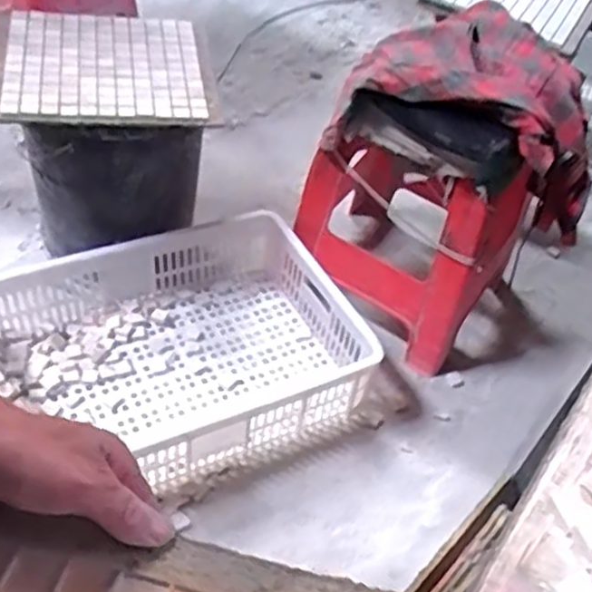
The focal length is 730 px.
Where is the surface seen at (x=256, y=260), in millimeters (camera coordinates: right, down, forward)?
(-78, -69, 1440)

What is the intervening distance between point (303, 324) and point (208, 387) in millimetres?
223

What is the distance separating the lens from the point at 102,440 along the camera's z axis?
38.3cm

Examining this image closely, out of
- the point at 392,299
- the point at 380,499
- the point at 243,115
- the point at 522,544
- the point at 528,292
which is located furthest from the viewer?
the point at 243,115

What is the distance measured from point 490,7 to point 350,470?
88.6 centimetres

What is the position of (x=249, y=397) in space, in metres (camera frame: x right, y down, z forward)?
(-0.080, 0.176, 1.256)

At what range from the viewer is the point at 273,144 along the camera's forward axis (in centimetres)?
183.6

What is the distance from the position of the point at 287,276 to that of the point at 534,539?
1004mm

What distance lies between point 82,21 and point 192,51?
201 mm

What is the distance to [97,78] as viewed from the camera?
122.4 cm

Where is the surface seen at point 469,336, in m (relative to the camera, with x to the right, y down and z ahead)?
(0.354, 0.084, 1.478)

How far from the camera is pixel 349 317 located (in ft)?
4.061

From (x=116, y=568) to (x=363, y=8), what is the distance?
94.71 inches

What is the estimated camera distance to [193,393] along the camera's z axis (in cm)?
124.4

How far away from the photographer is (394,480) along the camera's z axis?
1207 millimetres

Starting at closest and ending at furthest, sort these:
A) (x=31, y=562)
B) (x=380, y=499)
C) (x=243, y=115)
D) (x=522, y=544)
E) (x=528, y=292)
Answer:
(x=31, y=562), (x=522, y=544), (x=380, y=499), (x=528, y=292), (x=243, y=115)

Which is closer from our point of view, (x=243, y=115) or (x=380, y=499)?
(x=380, y=499)

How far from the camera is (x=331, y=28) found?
2344mm

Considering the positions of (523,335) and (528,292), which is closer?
(523,335)

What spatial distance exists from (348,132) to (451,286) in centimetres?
31.0

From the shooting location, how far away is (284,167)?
5.672 ft

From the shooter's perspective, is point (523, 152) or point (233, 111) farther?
point (233, 111)

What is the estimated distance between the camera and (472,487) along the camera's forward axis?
1.189 m
